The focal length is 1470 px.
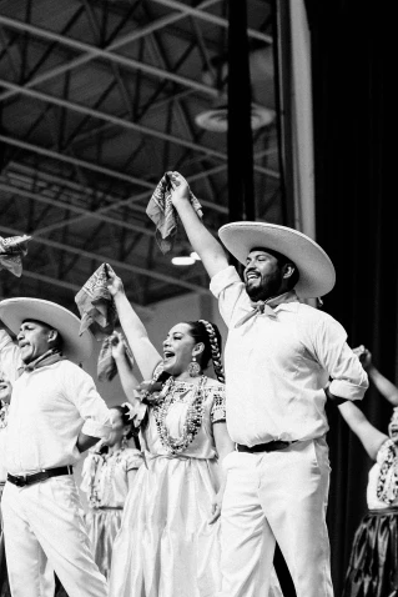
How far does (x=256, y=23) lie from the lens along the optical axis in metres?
14.5

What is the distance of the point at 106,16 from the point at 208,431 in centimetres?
968

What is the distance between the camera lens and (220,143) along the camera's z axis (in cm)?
1678

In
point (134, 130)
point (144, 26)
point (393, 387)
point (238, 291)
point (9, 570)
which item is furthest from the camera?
point (134, 130)

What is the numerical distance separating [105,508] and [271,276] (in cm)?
428

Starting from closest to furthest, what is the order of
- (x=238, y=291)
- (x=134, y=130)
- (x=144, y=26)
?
1. (x=238, y=291)
2. (x=144, y=26)
3. (x=134, y=130)

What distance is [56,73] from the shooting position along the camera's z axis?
15103mm

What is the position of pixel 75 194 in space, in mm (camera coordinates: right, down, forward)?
(-1581, -1333, 18733)

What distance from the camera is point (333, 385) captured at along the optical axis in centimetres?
430

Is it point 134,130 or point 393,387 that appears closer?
point 393,387

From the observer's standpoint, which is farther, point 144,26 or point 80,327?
point 144,26

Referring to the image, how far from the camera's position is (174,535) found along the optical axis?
17.6 ft

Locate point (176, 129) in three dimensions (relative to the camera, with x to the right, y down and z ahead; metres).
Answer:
(-0.25, -1.92, 16.60)

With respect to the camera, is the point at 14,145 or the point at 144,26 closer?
the point at 144,26

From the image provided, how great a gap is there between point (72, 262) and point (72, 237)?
505 millimetres

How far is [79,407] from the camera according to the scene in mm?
5515

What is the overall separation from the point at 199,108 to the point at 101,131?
4.93 ft

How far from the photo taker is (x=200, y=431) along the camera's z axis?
214 inches

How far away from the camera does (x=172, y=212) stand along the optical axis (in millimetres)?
4893

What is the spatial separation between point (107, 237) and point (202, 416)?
1537cm

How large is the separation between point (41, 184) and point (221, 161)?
2814 millimetres

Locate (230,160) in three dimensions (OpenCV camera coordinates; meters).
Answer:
(0.19, -0.83, 8.86)

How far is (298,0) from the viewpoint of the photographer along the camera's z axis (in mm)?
9699
